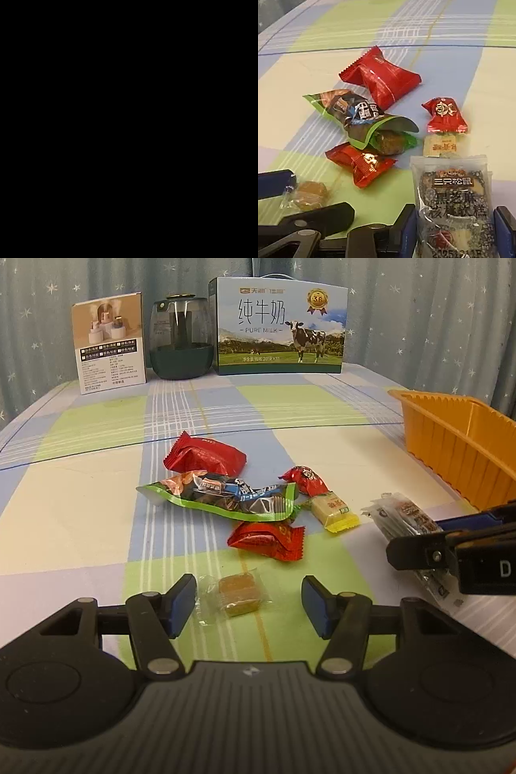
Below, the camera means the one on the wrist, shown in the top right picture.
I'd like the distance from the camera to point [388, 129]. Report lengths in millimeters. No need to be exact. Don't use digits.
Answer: two hundred twenty-six millimetres
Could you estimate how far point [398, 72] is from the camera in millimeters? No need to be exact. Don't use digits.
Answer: two hundred eighty-eight millimetres
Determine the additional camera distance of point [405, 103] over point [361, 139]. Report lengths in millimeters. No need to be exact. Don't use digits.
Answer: sixty-five millimetres
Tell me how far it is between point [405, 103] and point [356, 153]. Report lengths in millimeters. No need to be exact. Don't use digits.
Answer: eighty-two millimetres
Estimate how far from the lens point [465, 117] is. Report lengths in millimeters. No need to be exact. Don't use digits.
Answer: two hundred fifty-two millimetres
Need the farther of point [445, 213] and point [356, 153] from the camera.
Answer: point [356, 153]
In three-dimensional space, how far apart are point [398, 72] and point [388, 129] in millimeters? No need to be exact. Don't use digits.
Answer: eighty-one millimetres
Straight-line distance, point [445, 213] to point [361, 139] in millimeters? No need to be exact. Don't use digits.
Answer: one hundred two millimetres
